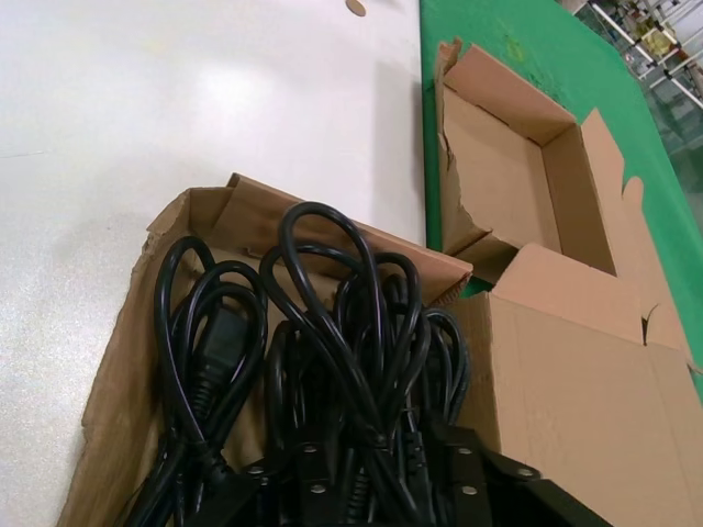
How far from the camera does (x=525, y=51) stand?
66.5cm

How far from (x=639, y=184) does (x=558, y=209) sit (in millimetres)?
247

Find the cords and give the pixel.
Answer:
(331, 318)

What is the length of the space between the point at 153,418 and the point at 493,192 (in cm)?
37.5

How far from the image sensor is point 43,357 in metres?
0.200

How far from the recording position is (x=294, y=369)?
215 mm

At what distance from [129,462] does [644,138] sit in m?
0.925

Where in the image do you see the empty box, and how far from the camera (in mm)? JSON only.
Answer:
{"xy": [500, 177], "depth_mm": 468}

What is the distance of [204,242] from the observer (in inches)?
9.97

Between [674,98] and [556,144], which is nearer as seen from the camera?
[556,144]

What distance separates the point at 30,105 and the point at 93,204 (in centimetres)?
7.1

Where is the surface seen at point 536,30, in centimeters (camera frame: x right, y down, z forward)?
(31.2, -40.3, 72.8)

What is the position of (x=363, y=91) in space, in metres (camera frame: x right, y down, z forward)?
(0.009, -0.169, 0.415)

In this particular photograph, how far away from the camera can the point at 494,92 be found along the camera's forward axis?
1.590 ft

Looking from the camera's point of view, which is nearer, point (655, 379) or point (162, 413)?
point (162, 413)

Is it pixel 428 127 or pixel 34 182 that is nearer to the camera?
pixel 34 182

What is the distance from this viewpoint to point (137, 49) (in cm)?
30.1

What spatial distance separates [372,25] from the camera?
47.4 cm

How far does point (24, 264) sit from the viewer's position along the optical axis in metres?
0.212
